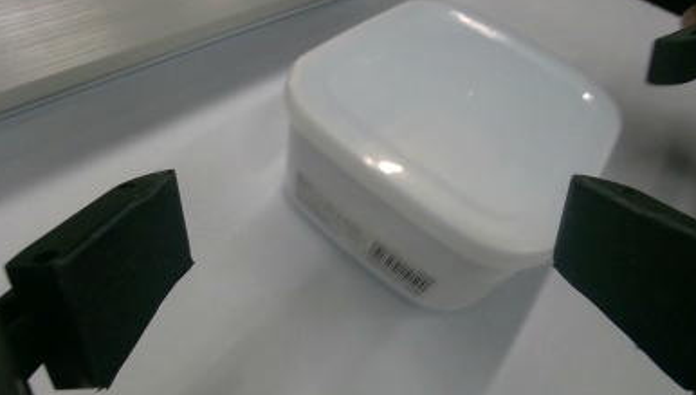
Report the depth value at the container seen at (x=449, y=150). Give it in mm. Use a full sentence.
From the viewpoint of this photo, the container seen at (x=449, y=150) is 137 millimetres away.

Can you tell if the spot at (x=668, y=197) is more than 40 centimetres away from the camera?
no

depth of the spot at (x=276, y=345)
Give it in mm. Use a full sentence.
From where the picture was taken, the spot at (x=276, y=345) is about 147 millimetres away.

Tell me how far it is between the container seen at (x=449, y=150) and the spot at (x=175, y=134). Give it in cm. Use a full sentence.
The spot at (x=175, y=134) lies at a distance from the container seen at (x=449, y=150) of about 13.6 centimetres.

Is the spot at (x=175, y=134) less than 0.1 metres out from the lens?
no

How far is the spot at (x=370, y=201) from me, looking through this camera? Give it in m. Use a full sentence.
The range from the camera to the spot at (x=370, y=201) is 0.138 metres.

